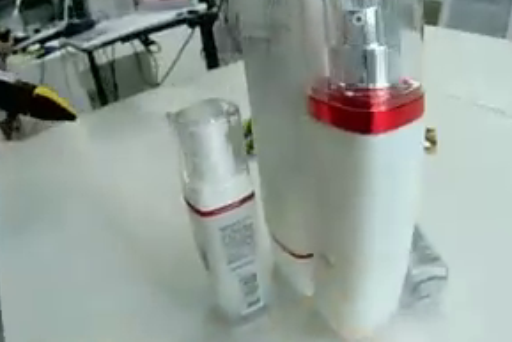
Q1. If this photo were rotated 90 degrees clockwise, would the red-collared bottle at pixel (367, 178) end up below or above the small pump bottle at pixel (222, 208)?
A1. Below.

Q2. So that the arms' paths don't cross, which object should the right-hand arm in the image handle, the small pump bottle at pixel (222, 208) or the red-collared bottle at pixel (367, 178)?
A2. The red-collared bottle.

